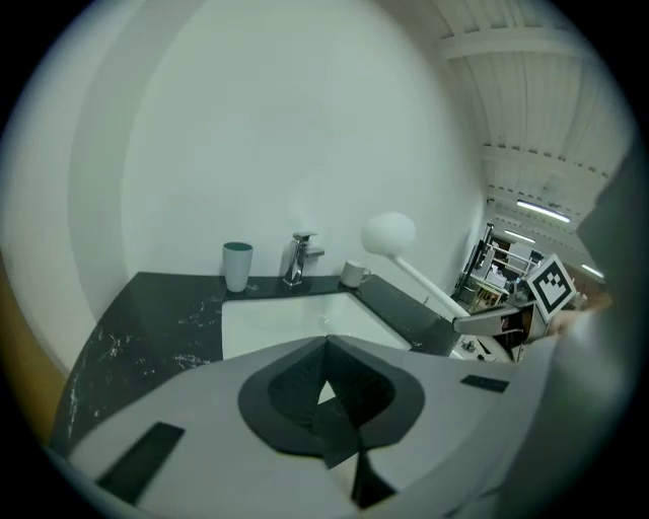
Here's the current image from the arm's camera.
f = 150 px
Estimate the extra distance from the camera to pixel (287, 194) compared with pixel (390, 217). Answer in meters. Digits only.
0.193
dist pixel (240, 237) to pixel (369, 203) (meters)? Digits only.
0.544
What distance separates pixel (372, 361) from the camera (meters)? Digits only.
0.066
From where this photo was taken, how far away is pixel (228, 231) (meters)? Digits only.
0.421
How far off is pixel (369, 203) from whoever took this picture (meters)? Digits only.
0.652
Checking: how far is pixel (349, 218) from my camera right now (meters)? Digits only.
0.632
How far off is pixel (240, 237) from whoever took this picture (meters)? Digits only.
0.449
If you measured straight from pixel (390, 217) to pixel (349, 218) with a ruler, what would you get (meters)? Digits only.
0.371
